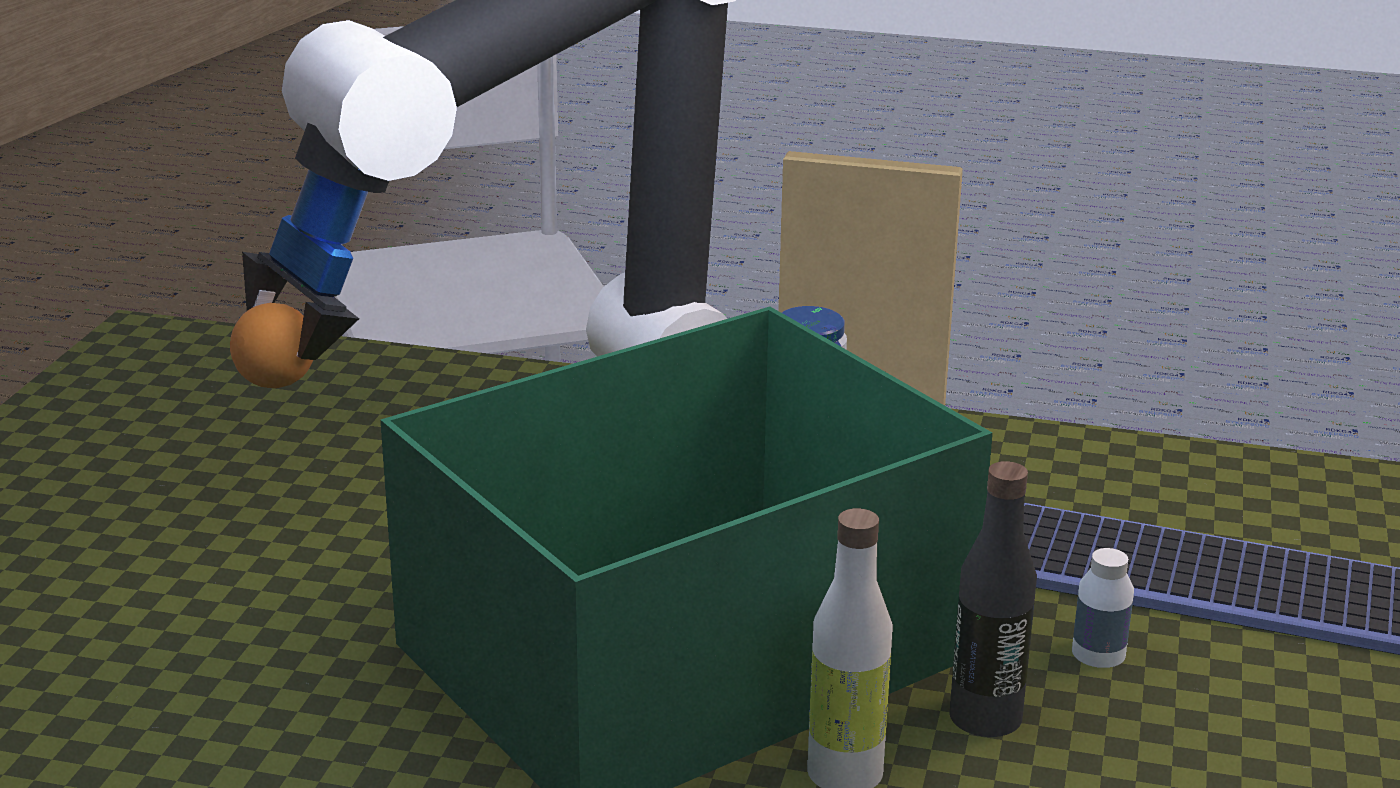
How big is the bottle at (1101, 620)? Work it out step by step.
True span ~ 10.4 cm
Endpoints: (1096, 666), (1111, 548)
Span in pixels = sqrt((1111 - 1096)**2 + (666 - 548)**2) = 119 px
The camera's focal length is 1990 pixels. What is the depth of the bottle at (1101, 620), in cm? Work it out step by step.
Distance from the camera = focal length * true span / span in pixels = 1990 * 10.4 / 119 = 173.9 cm
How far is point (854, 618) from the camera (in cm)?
148.6
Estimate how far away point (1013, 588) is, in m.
1.557
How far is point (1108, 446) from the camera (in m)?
2.065
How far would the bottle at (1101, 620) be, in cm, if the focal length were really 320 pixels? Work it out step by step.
Distance from the camera = focal length * true span / span in pixels = 320 * 10.4 / 119 = 28.0 cm
